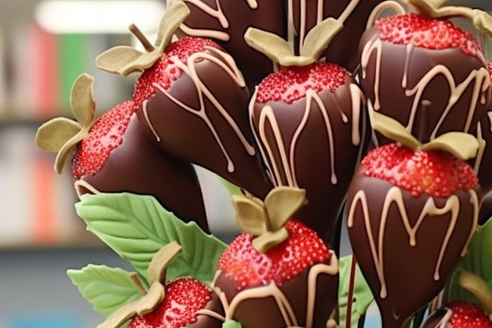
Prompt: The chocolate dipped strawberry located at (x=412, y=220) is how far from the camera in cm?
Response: About 64.4 centimeters.

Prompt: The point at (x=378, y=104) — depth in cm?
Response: About 65.7 centimeters.

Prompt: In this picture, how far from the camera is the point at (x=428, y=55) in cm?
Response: About 64.7 centimeters.

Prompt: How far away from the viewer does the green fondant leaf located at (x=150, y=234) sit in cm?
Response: About 69.2 centimeters.

